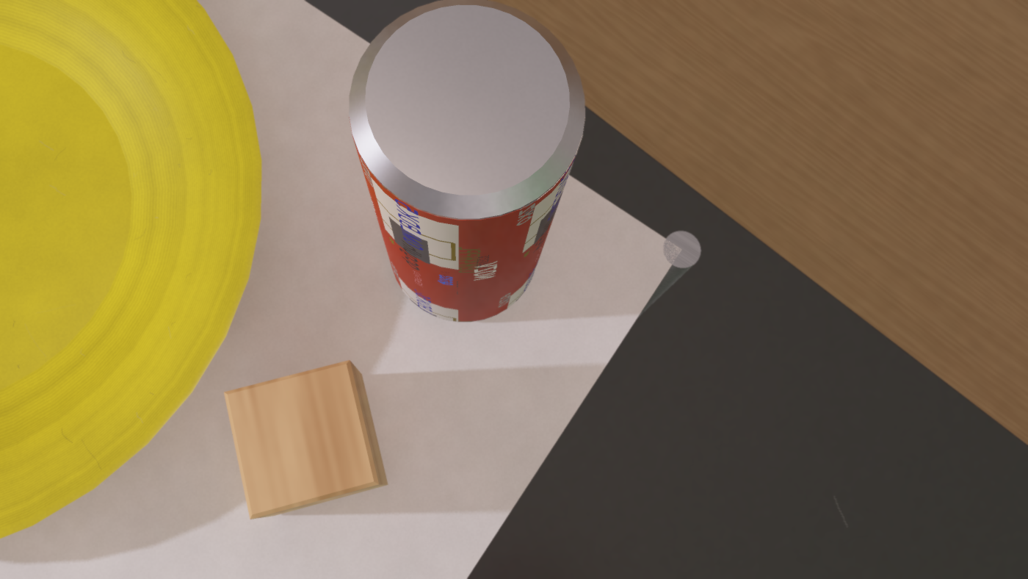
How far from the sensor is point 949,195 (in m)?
1.521

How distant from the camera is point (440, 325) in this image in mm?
323

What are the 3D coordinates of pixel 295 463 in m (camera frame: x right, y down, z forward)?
(-0.066, 0.052, 0.272)

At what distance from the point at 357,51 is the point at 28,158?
0.124 metres

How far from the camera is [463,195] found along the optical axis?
0.194 metres

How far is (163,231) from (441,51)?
160 mm

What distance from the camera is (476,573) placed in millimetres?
510

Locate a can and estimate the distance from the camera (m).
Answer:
(465, 149), 0.196 m

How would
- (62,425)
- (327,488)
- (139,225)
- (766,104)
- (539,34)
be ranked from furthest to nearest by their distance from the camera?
(766,104), (139,225), (62,425), (327,488), (539,34)

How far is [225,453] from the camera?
0.309 metres

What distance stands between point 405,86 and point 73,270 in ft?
0.587

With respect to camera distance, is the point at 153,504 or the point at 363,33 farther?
the point at 363,33

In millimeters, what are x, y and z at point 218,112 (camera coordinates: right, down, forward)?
(-103, -62, 314)

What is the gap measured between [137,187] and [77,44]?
59mm

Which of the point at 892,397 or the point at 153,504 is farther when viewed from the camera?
the point at 892,397

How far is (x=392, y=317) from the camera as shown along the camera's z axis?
12.71 inches

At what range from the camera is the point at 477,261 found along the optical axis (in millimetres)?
235

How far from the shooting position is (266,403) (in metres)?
0.275
